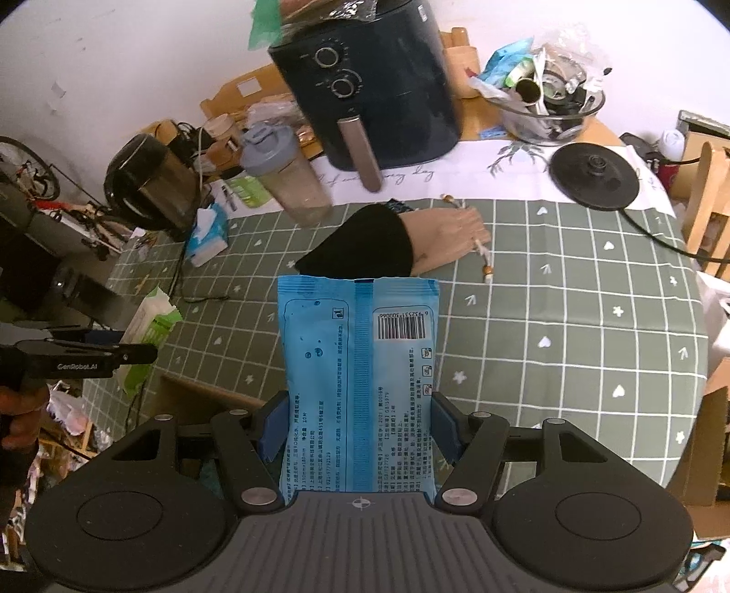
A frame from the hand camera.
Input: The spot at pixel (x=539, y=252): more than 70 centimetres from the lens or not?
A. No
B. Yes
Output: A. No
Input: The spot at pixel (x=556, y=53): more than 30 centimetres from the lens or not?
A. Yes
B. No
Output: A. Yes
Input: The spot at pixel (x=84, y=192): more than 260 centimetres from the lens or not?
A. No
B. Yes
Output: A. No
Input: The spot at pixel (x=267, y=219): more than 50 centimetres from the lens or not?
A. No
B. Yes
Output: B. Yes
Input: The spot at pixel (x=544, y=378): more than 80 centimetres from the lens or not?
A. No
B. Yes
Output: A. No
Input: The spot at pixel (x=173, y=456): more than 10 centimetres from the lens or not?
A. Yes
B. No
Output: B. No
